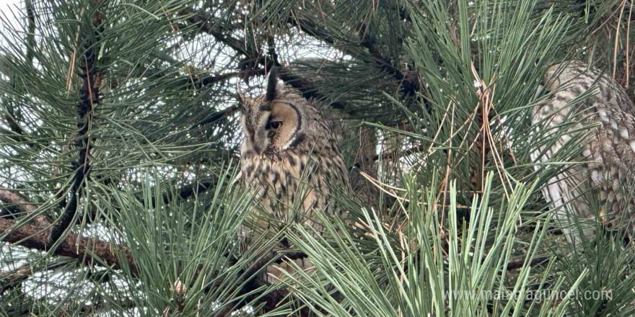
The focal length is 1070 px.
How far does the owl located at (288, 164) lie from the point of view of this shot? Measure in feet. 4.7
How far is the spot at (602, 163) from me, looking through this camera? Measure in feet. 4.5
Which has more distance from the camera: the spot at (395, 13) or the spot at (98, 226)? spot at (395, 13)
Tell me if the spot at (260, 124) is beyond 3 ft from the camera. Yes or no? Yes
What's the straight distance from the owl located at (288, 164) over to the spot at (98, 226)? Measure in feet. 1.3
